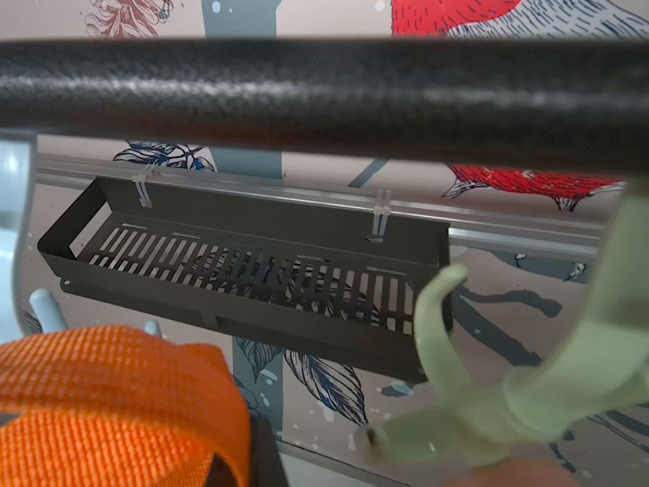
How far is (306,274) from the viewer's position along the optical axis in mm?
396

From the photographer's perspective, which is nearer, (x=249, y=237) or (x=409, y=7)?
(x=409, y=7)

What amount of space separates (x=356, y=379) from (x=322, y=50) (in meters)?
0.558

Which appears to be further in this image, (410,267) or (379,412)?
(379,412)

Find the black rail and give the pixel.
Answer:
(291,86)

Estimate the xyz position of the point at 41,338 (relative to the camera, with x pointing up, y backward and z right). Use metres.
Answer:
(-0.018, -0.066, -0.057)

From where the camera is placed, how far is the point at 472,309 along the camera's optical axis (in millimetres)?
483

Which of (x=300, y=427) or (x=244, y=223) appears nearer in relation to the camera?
(x=244, y=223)

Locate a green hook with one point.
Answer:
(521, 401)

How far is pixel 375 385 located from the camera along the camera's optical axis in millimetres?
568

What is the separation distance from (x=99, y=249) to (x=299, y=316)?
27.3 cm

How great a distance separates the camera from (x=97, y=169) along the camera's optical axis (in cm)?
41.8

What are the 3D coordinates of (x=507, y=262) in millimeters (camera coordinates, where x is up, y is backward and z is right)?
(-17, -449, 187)

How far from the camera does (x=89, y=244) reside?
407 millimetres

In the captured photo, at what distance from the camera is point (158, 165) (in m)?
0.460

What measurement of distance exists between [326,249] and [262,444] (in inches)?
13.37

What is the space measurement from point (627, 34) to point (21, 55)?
1.398 feet

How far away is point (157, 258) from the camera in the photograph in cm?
40.3

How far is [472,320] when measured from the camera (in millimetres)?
489

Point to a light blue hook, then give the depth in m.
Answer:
[5, 252], 0.080 m
